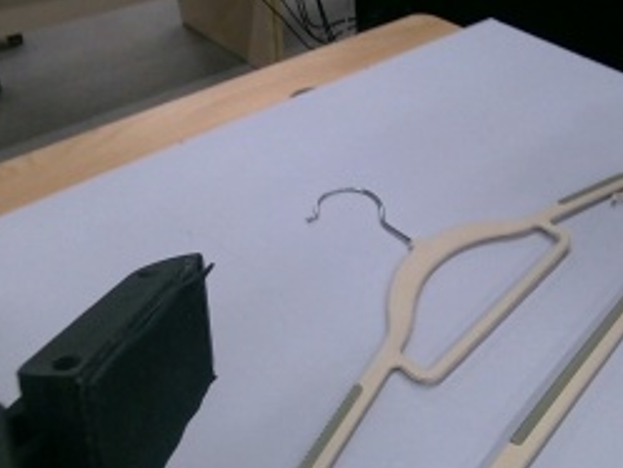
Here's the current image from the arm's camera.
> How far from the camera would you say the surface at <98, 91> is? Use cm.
175.4 centimeters
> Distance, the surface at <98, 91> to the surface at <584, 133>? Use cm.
161.8 centimeters
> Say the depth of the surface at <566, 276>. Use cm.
32.3 centimeters
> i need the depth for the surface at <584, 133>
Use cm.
43.8 centimeters
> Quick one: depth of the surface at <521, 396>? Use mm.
265 millimeters
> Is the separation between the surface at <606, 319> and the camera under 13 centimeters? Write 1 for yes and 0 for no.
0
